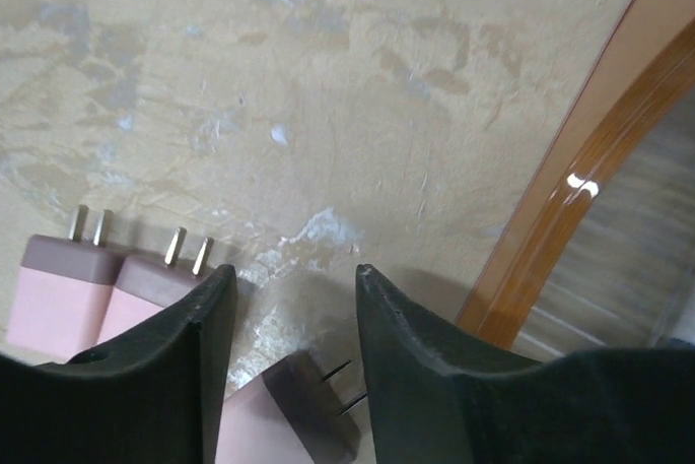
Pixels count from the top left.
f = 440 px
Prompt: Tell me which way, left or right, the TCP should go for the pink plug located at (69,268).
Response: left

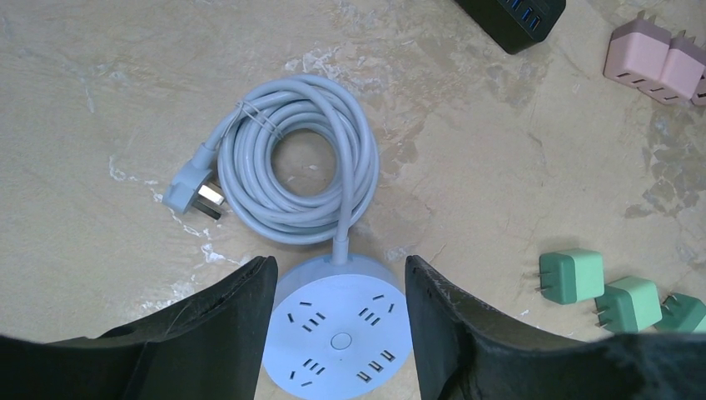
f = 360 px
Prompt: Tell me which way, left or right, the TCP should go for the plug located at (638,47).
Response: right

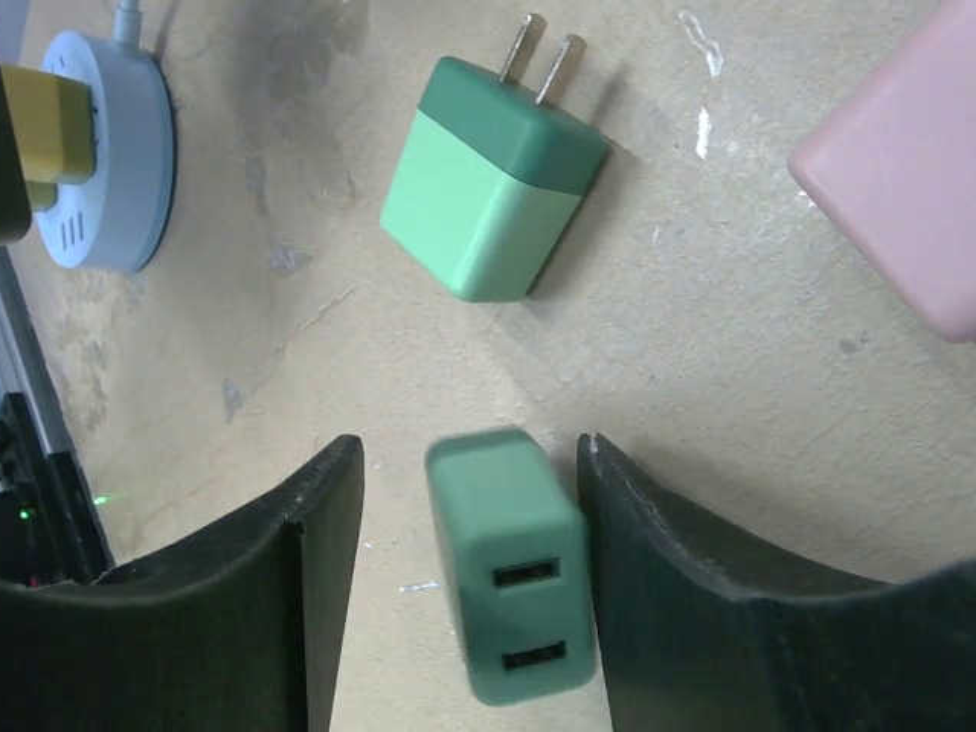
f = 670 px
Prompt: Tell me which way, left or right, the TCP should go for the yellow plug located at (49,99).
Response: left

